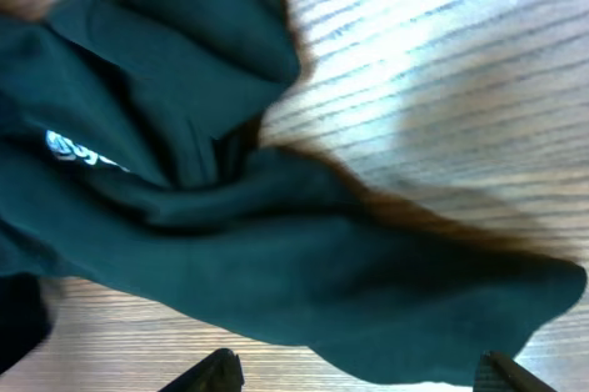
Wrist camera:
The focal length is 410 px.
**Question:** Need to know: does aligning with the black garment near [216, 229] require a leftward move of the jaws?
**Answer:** Yes.

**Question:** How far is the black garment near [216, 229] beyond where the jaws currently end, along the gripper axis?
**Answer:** About 106 millimeters.

